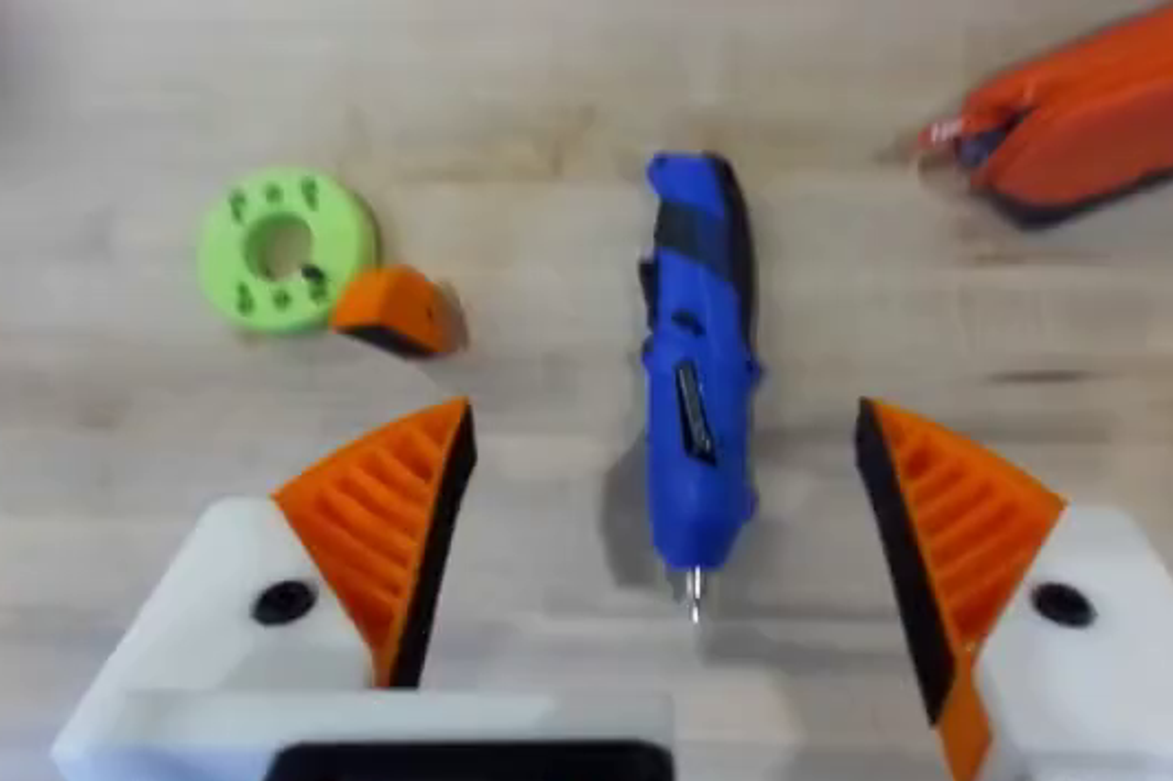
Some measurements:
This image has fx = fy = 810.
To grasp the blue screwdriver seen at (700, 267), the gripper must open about 0.05 meters.
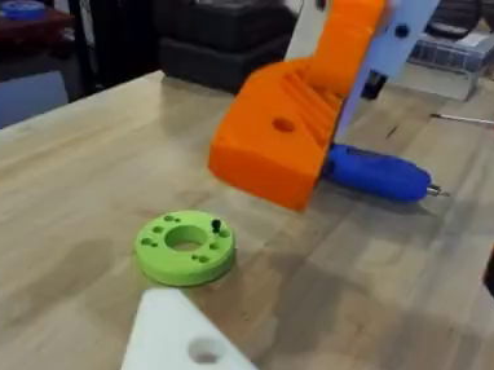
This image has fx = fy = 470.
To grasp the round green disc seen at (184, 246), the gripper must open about 0.09 meters.
